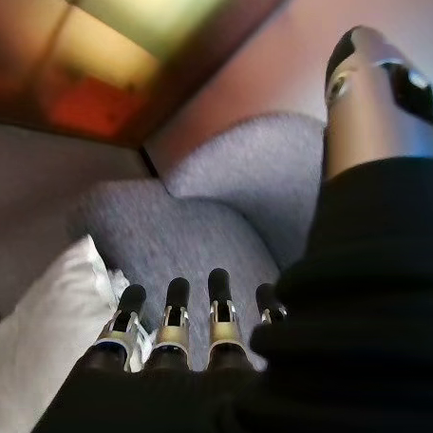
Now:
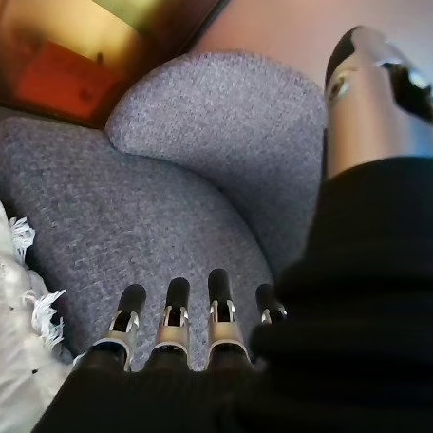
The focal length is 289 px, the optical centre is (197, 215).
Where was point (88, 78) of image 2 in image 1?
[117, 103]
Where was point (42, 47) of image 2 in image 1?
[81, 80]
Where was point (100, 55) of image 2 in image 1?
[130, 85]
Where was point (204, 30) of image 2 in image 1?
[225, 61]
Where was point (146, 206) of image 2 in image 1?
[201, 249]
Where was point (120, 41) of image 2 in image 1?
[150, 72]
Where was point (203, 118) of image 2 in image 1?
[243, 167]
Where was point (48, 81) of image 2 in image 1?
[82, 107]
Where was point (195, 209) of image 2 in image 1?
[232, 244]
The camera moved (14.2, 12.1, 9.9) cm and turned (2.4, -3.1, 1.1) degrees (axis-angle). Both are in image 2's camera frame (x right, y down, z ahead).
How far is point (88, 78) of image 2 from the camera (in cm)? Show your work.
Match in image 1: (117, 103)
Lens distortion: small
Corrected for the turn = (117, 103) rotated by (-2.4, 3.1, -1.1) degrees = (133, 119)
Disparity in x = 133 - 88 = 45 px
Pixels from centre = 133 - 197 = -64 px
Depth = (focal length × move right - pixels from centre × move ahead) / disparity = (289 × 14.2 - (-64) × 9.9) / 45 = (4103.8 - (-633.6)) / 45 = 4737.4 / 45 = 105.3 cm
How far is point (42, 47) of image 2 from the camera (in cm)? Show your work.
Match in image 1: (81, 80)
Lens distortion: small
Corrected for the turn = (81, 80) rotated by (-2.4, 3.1, -1.1) degrees = (98, 99)
Disparity in x = 98 - 42 = 56 px
Pixels from centre = 98 - 197 = -99 px
Depth = (focal length × move right - pixels from centre × move ahead) / disparity = (289 × 14.2 - (-99) × 9.9) / 56 = (4103.8 - (-980.1)) / 56 = 5083.9 / 56 = 90.8 cm
